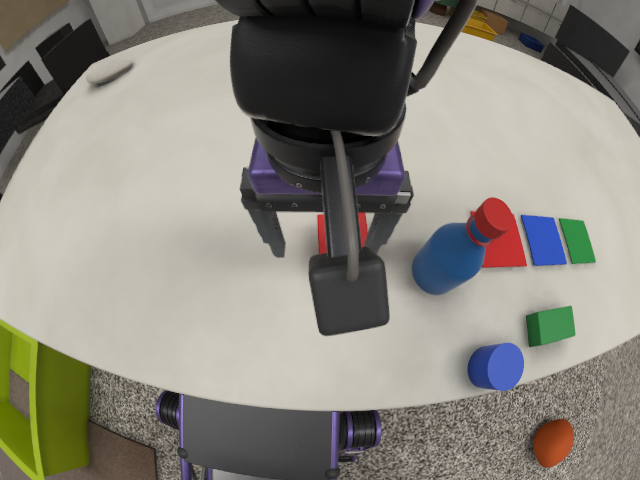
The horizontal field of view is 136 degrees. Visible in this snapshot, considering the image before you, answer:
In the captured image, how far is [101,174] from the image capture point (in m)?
0.43

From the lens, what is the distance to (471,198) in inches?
15.61

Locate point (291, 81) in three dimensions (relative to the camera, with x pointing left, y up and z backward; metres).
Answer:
(0.009, 0.050, -0.075)

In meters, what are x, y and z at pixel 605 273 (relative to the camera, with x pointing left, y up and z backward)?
(-0.596, -0.070, -0.331)

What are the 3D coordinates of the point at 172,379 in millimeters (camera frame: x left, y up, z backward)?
(196, -185, -287)

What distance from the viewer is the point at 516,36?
8.713ft

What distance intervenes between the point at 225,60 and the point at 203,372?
726 millimetres

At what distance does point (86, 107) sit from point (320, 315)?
1.01 m

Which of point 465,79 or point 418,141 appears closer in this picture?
point 418,141

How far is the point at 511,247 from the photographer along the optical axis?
353mm

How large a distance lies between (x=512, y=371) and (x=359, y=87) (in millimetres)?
345

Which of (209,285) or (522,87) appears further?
(522,87)

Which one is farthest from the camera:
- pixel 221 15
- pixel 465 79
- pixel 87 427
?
pixel 221 15

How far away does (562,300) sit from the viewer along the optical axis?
0.32 metres

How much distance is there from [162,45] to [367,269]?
1128 mm

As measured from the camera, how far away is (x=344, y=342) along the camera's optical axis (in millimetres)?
312

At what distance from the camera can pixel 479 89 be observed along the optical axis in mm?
539

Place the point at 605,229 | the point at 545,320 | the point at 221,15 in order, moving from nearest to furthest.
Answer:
the point at 545,320 → the point at 605,229 → the point at 221,15

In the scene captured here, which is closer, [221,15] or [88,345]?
[88,345]

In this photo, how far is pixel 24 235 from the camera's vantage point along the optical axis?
379 mm

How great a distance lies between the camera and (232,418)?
0.42 metres

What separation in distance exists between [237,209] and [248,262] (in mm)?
88

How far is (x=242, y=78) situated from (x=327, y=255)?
68mm
